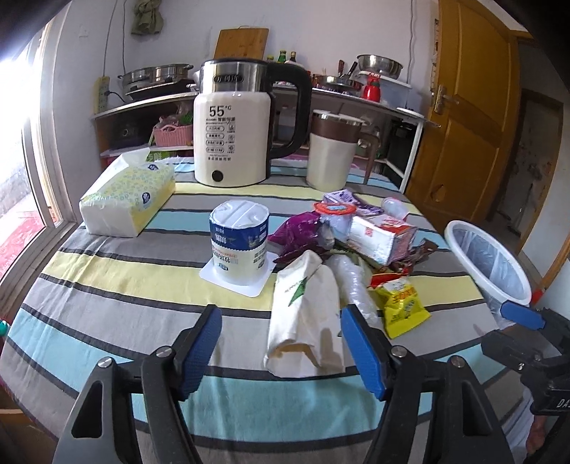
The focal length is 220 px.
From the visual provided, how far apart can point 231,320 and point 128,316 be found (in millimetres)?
92

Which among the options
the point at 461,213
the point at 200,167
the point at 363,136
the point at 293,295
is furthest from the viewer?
the point at 461,213

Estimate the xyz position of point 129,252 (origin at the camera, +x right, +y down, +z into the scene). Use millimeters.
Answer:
(-172, 3, 203)

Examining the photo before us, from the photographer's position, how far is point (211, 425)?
0.315 ft

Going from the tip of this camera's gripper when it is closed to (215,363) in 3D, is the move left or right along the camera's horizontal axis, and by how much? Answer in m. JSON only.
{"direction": "left", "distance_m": 0.046}

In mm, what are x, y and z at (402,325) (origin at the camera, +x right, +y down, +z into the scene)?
(104, 66, 163)

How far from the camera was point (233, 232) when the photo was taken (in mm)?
159

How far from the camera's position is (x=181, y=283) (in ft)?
0.599

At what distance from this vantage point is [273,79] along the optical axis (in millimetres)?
280

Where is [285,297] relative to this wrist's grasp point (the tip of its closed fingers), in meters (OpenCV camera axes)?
(0.002, -0.004, 0.008)

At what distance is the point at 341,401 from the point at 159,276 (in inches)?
7.38

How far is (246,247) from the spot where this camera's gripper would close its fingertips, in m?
0.058

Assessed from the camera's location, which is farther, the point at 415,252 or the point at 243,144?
the point at 243,144

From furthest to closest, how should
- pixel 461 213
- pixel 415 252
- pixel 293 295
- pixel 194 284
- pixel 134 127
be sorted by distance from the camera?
1. pixel 461 213
2. pixel 134 127
3. pixel 415 252
4. pixel 194 284
5. pixel 293 295

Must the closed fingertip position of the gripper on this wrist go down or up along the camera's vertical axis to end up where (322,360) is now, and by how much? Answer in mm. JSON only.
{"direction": "down", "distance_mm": 39}

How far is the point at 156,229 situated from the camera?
240mm

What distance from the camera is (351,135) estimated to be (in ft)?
0.999

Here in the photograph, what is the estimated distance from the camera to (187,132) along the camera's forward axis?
0.861 meters

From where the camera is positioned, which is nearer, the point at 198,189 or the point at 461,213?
the point at 198,189

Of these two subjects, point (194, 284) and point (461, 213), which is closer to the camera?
point (194, 284)

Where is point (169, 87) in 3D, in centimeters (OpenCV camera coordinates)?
(-53.1, -76.0, 71.7)

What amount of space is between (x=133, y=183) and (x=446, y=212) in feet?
5.244

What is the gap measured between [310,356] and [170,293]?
0.128m

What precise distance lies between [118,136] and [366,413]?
4.837ft

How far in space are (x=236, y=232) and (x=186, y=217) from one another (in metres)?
0.144

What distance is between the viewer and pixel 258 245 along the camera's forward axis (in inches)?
6.78

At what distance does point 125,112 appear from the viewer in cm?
81.5
